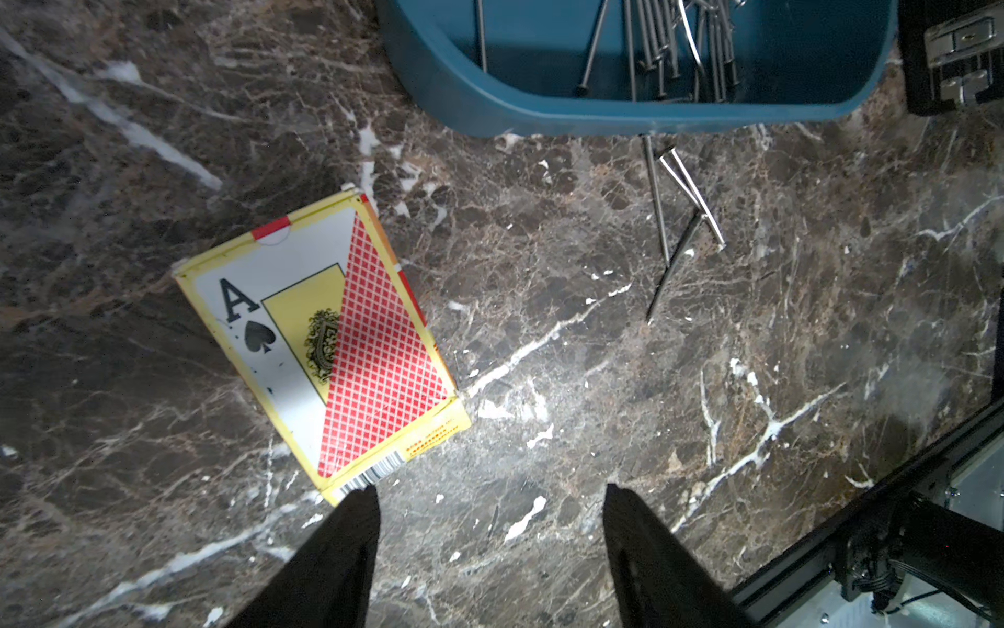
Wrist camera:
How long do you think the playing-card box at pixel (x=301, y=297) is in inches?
4.0 inches
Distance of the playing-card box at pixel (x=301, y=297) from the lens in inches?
5.1 inches
